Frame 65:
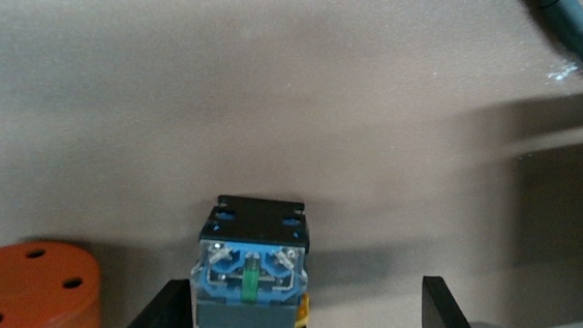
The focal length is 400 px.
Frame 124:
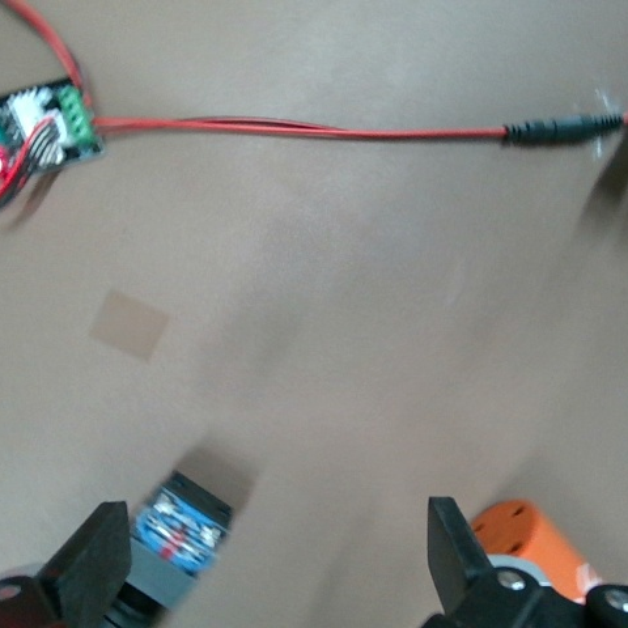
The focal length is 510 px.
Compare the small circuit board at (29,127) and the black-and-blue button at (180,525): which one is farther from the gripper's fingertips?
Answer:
small circuit board
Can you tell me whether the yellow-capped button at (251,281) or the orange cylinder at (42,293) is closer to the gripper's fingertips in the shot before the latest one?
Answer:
yellow-capped button
